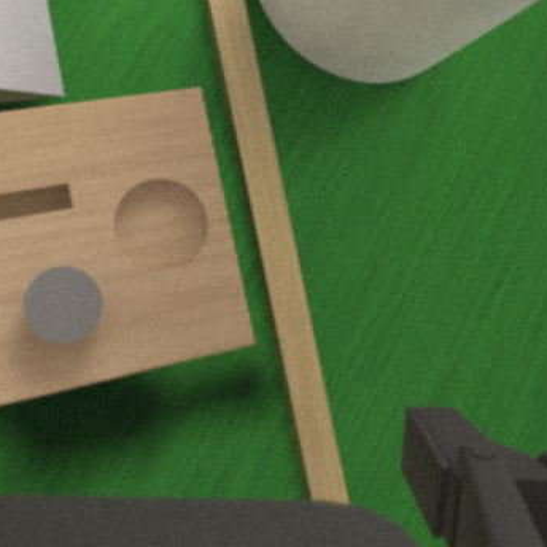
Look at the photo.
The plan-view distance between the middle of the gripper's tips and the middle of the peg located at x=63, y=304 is 0.036 metres.
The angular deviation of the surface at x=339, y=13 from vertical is 2 deg.
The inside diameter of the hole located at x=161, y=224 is 0.024 metres.
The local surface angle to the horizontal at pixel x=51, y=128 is 0 deg.
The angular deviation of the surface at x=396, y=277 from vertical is 90 deg.
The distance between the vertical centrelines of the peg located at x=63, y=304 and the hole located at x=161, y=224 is 0.032 metres.
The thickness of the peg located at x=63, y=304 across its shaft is 0.018 metres.
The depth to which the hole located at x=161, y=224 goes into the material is 0.004 metres.
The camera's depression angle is 73 deg.
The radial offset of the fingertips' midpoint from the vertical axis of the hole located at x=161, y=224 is 0.048 metres.
